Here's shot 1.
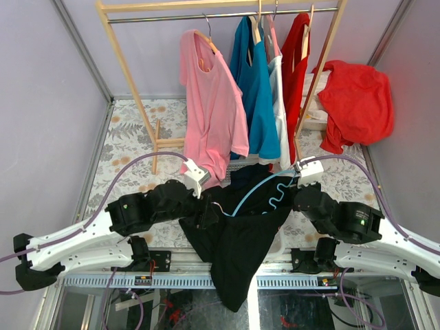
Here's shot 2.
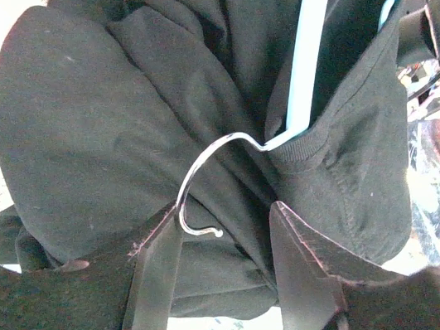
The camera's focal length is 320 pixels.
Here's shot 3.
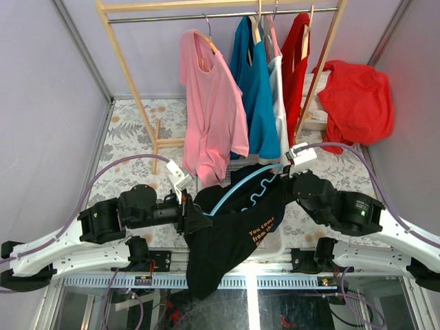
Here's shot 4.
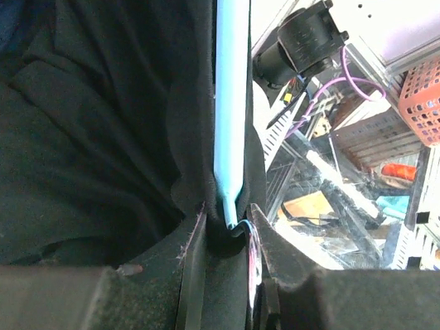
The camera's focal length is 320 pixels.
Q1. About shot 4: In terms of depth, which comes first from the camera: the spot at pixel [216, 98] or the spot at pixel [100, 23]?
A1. I'd say the spot at pixel [216, 98].

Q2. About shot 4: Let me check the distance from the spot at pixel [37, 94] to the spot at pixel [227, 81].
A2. They're about 8.7 inches apart.

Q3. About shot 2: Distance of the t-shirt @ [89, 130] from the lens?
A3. Looks like 7.5 inches.

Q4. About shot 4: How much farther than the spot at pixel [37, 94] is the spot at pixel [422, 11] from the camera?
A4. 15.6 inches.

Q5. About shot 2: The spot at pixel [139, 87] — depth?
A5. About 8.3 inches from the camera.

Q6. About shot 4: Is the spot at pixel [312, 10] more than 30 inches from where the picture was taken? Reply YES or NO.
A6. NO.

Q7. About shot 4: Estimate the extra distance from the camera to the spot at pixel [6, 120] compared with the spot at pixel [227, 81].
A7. By about 5.1 inches.

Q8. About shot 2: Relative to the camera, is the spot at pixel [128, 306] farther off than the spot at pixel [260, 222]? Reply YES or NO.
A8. NO.

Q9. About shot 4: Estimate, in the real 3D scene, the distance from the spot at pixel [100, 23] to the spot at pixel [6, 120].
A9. I'd say 4.1 inches.

